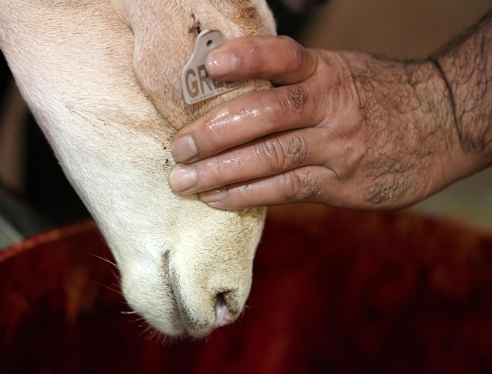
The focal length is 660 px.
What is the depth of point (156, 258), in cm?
46.7
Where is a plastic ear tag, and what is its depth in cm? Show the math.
Pixel: (199, 73)
Edge pixels: (200, 100), (207, 30)
Size in the image = √((207 - 200)² + (100 - 30)²) = 70 px
True size ≈ 4.6 cm
Distance = focal length · true size / size in the image = 660 · 4.6 / 70 = 43.4 cm
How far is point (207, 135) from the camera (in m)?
0.437
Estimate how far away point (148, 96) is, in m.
0.438
